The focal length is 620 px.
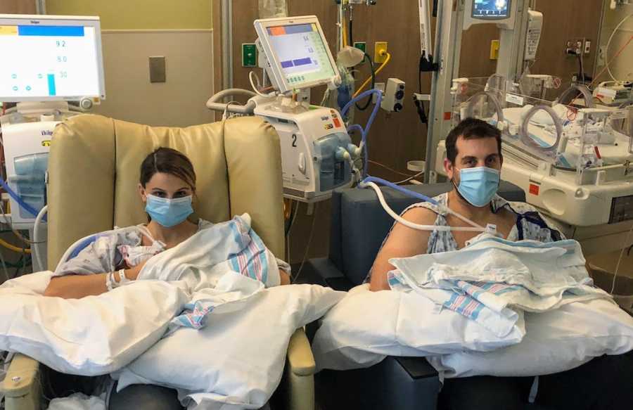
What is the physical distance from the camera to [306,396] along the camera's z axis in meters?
1.44

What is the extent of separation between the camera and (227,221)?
6.43ft

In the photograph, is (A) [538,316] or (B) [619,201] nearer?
(A) [538,316]

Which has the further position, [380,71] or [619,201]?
[380,71]

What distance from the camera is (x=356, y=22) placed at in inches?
128

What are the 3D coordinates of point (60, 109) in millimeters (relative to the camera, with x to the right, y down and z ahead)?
(-972, -363, 2346)

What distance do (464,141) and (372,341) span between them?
0.69 meters

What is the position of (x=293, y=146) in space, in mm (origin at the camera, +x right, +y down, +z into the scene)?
(-89, -227, 2402)

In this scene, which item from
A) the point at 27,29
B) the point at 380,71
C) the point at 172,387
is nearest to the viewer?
the point at 172,387

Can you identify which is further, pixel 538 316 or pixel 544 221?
pixel 544 221

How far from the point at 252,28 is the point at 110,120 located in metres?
1.26

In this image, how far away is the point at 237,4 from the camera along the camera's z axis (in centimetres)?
296

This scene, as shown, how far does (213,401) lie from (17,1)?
6.80ft

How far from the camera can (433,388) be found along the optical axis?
1.46m

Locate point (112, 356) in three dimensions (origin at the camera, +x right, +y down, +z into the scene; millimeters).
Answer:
(-450, 335, 1364)

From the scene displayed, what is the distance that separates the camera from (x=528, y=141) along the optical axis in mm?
2445

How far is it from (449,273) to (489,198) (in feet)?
1.08

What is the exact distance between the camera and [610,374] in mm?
1595

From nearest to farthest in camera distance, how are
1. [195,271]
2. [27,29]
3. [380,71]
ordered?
[195,271]
[27,29]
[380,71]

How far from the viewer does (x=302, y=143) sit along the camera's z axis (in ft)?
7.77

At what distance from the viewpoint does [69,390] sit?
62.1 inches

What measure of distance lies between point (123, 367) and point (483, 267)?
37.8 inches

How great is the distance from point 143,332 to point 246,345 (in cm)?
24
